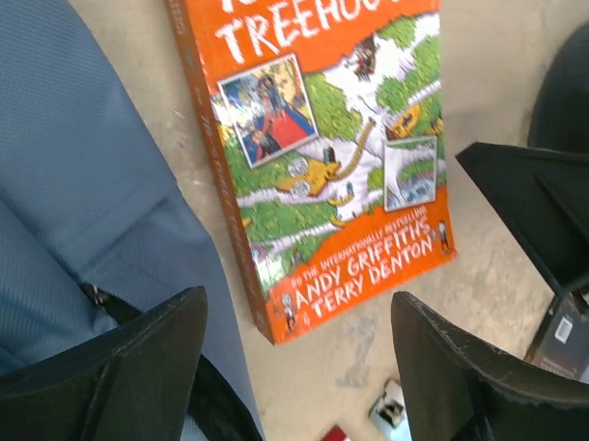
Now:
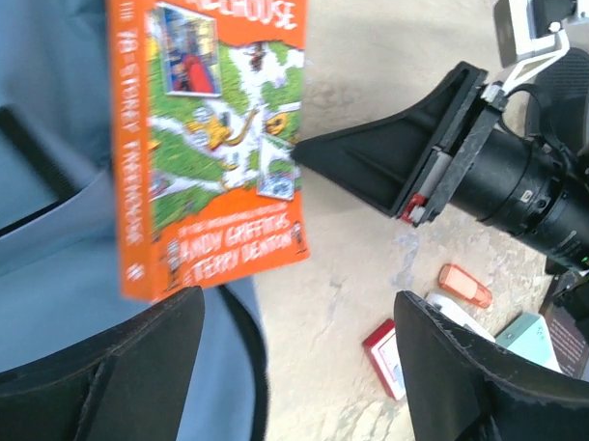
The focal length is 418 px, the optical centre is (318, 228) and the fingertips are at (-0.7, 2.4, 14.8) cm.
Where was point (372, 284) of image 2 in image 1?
[311, 394]
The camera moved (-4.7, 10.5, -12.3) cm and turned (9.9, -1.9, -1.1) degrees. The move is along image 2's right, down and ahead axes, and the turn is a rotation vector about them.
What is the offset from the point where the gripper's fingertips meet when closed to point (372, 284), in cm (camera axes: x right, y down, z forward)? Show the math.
In image 1: (311, 394)
Lens distortion: small
Corrected for the turn = (311, 394) rotated by (-9.9, 1.9, 1.1) degrees = (321, 485)
Parallax in y = 485 - 284 = 201 px
Pixels from centre = 485 - 228 = 257 px
Depth = (focal length * move down - pixels from centre * move ahead) / parallax = (418 * 10.5 - 257 * (-12.3)) / 201 = (4389 - (-3161.1)) / 201 = 7550.1 / 201 = 37.6 cm
Right of the camera = (x - centre x) * depth / focal length = (372 - 318) * 37.6 / 418 = 4.9 cm
Down from the camera = (y - centre y) * depth / focal length = (284 - 228) * 37.6 / 418 = 5.0 cm
From the fingertips = (right, down, depth) - fingertips = (4.9, 5.0, 37.6) - (-0.7, 2.4, 14.8) = (5.6, 2.6, 22.8) cm
Between the fingers? no
